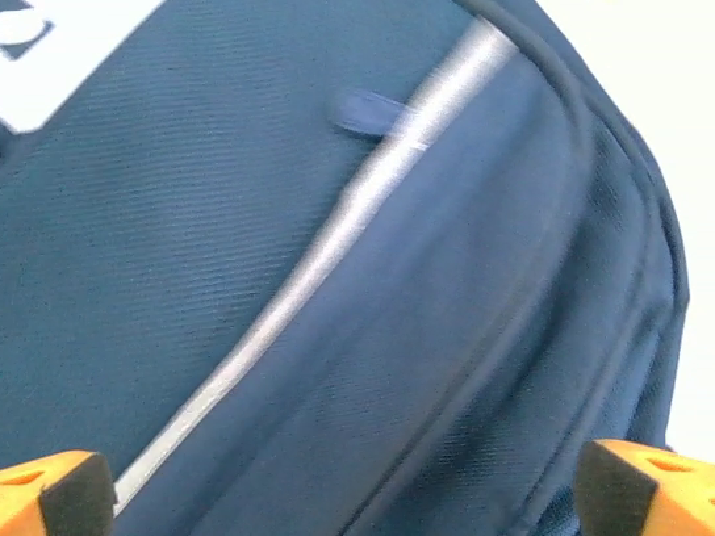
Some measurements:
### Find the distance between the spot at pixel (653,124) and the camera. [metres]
I'd say 0.262 m.

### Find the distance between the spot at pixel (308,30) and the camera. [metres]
I'd say 0.160 m.

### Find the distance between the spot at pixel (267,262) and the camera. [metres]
I'd say 0.142 m.

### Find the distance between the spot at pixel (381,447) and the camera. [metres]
I'd say 0.129 m.

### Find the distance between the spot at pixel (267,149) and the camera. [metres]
I'd say 0.152 m.

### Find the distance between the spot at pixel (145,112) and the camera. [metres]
I'd say 0.153 m.

